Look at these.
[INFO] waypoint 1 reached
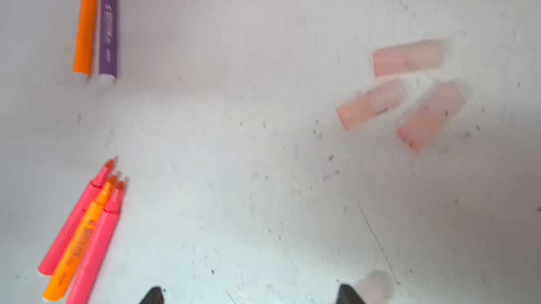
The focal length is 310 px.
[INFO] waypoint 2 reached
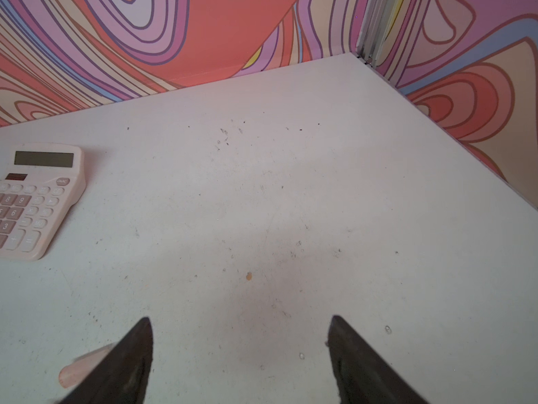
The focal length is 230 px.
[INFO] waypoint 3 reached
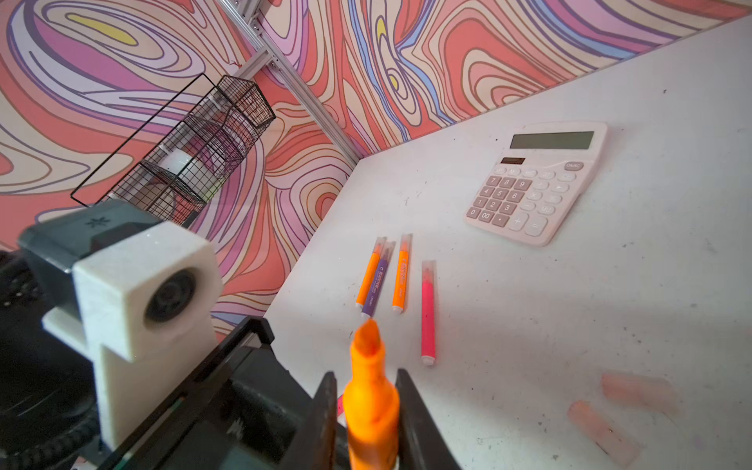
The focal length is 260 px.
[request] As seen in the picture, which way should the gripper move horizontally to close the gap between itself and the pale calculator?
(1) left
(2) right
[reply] 2
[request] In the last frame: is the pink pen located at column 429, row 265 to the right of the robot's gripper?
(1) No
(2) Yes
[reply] 2
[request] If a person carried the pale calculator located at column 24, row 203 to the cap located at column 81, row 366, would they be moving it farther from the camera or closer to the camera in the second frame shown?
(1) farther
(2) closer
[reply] 2
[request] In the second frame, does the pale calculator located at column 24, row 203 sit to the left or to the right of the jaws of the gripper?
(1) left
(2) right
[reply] 1
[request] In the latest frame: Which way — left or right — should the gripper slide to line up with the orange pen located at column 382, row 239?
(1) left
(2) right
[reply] 2
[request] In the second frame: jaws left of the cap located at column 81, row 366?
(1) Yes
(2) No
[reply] 2
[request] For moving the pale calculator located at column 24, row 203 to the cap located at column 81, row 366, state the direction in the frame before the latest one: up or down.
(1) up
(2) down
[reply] 2
